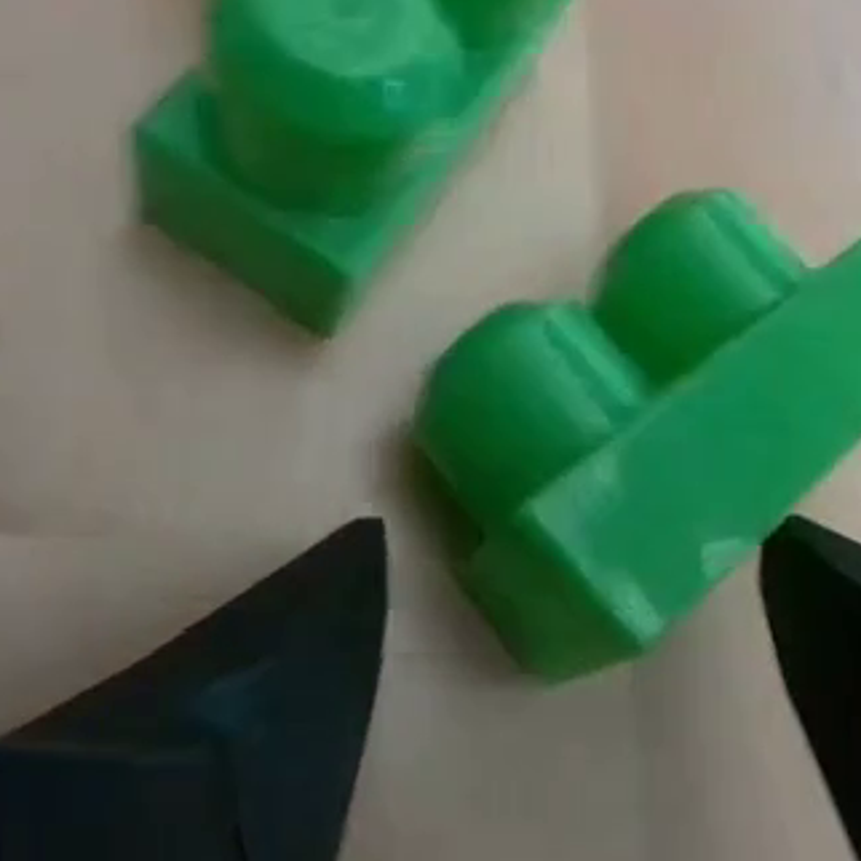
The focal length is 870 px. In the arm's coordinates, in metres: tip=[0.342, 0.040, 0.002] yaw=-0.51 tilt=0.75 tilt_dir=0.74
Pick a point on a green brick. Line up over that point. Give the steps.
Green brick: pixel (685, 421)
Going straight down, the gripper lands at: (565, 555)
Error right in the picture ≈ 0.004 m
Error up in the picture ≈ 0.010 m
Picture right, in the arm's axes = (cos(yaw), sin(yaw)) = (cos(-0.51), sin(-0.51)) = (0.873, -0.488)
Picture up, in the arm's axes = (-sin(yaw), cos(yaw)) = (0.488, 0.873)
Move = error right × picture right + error up × picture up = 0.004 × (0.873, -0.488) + 0.010 × (0.488, 0.873) = (0.008, 0.007) m
Goal = tip + move = (0.342, 0.040) + (0.008, 0.007) = (0.350, 0.047) m
Distance to move = √(0.008² + 0.007²) = 0.011 m
Lined up to begin with (within 0.02 m)? 0.011 < 0.02, so yes
